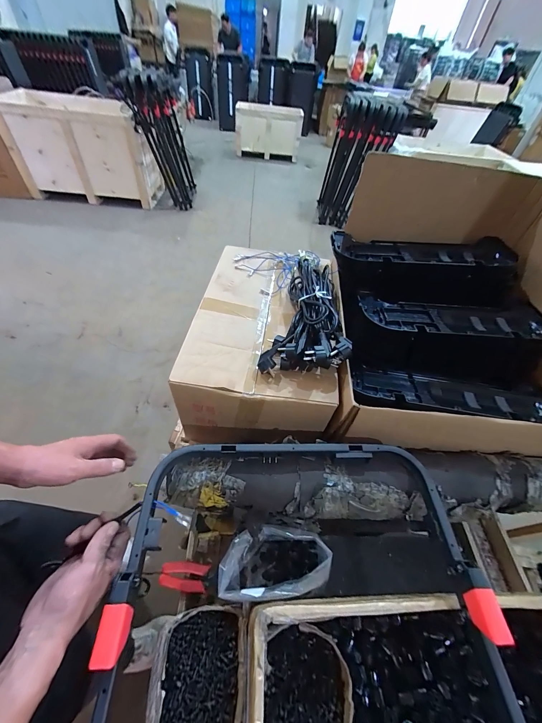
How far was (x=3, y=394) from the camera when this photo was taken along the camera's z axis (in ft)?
4.817

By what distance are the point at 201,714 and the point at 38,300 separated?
7.952 feet

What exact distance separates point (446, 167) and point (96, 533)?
3.580 feet

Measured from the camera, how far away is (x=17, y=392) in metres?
1.495

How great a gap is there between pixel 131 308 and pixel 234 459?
6.194ft

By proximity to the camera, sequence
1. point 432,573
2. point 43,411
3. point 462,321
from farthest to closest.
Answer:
point 43,411, point 462,321, point 432,573

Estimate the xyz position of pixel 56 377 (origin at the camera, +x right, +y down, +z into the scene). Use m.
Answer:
(-1.235, 0.094, 1.599)

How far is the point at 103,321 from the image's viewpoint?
1.930m

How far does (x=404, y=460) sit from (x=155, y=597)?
1.119 meters

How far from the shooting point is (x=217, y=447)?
19.74 inches

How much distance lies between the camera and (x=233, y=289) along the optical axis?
29.99 inches

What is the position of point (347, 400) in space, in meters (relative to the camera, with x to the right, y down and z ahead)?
(0.148, 0.075, 0.537)

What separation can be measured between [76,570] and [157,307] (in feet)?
6.393

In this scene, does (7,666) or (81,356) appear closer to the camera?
(7,666)

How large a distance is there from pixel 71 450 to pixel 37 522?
0.273 m

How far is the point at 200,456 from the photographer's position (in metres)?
0.524

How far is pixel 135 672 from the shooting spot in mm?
876

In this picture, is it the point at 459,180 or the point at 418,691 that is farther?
the point at 459,180

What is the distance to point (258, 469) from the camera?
1.704ft

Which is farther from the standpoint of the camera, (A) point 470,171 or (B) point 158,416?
(B) point 158,416

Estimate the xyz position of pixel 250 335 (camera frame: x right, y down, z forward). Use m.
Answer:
(-0.049, -0.063, 0.661)

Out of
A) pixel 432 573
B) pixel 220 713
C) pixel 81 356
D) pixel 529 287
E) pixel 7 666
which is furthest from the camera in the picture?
pixel 81 356

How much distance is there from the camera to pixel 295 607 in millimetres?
408
